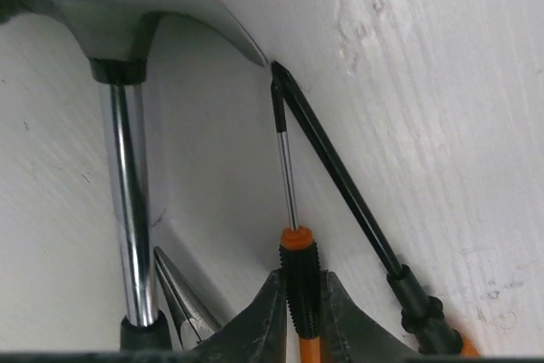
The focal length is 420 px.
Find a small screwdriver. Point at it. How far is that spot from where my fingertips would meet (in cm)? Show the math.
Where the fingertips would meet: pixel (304, 279), depth ≈ 14.9 cm
Small screwdriver: pixel (295, 237), depth ≈ 13.9 cm
Ahead = object depth − fingertip depth = 13.9 − 14.9 = -1.0 cm
Right of the fingertips ≈ -0.3 cm
Down from the fingertips ≈ -1.5 cm
Distance = √(ahead² + right² + down²) = √((-1.0)² + (-0.3)² + (-1.5)²) = 1.8 cm
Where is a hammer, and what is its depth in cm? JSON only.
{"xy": [129, 187], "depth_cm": 12.2}
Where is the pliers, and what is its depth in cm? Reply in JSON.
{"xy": [177, 307], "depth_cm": 15.3}
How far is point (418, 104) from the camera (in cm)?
12.3
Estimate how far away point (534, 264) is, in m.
0.157
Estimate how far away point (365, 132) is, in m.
0.127
